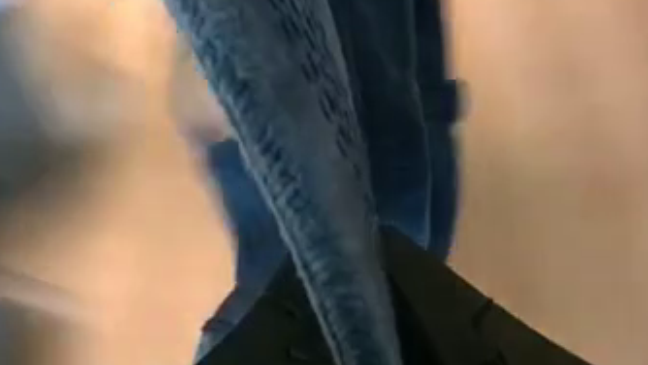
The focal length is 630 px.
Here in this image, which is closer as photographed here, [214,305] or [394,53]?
[394,53]

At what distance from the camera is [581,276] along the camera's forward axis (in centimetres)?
26.3

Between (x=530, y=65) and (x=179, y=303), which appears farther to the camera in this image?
(x=179, y=303)

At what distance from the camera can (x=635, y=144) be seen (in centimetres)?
27.2

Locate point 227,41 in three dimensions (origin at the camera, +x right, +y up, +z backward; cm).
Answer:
(-1.1, 1.6, -7.2)

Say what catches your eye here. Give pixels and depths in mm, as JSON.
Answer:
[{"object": "blue hat", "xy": [330, 241], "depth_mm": 76}]

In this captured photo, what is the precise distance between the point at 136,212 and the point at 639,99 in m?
0.297

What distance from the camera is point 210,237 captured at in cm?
36.8

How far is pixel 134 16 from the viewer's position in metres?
0.501

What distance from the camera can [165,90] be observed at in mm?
444

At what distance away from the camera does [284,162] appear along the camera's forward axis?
74 millimetres

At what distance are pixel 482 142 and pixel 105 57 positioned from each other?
0.326 metres

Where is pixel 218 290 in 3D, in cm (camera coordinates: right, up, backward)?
(-5.9, -5.9, -35.0)

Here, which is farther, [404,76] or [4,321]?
[4,321]

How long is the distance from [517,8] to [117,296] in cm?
28.5

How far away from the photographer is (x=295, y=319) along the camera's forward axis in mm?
71

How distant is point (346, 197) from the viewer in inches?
3.14

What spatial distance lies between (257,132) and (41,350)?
38.4cm
